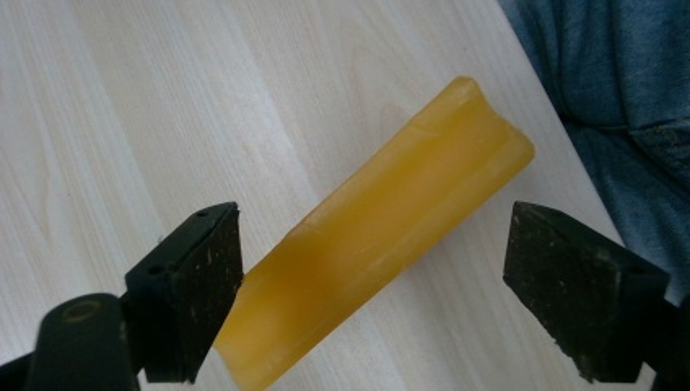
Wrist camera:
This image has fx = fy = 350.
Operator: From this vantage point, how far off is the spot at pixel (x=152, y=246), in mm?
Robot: Approx. 189 mm
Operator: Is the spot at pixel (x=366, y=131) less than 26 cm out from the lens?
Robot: Yep
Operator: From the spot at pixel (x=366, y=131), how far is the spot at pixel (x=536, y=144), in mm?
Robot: Approx. 75 mm
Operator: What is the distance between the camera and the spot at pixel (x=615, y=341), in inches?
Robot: Approx. 2.5 in
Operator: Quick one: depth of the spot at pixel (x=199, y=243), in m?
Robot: Approx. 0.075 m
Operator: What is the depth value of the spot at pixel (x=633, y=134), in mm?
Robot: Approx. 187 mm
